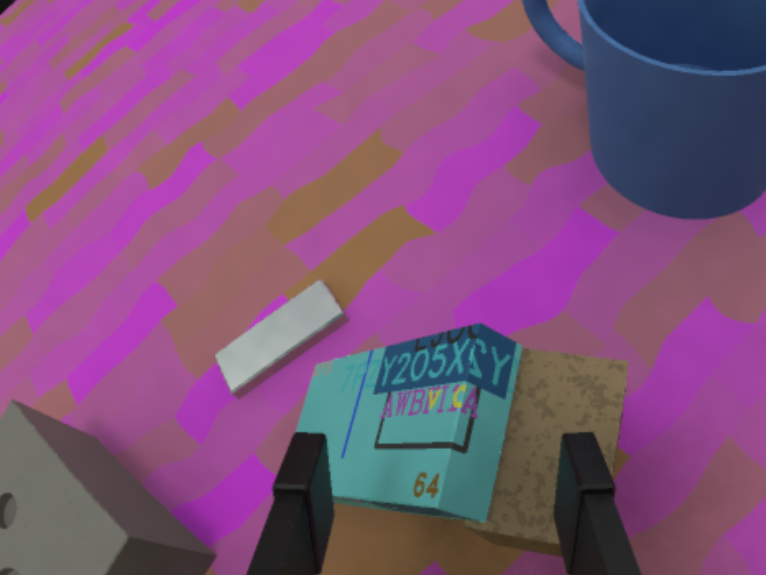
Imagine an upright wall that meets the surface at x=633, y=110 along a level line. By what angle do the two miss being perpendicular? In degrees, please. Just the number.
90

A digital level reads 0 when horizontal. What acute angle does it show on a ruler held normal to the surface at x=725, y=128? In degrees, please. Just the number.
0

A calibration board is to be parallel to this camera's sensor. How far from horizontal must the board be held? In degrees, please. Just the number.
34

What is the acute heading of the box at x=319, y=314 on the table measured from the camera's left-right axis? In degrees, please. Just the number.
30

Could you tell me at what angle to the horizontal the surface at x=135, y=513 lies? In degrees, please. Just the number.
90

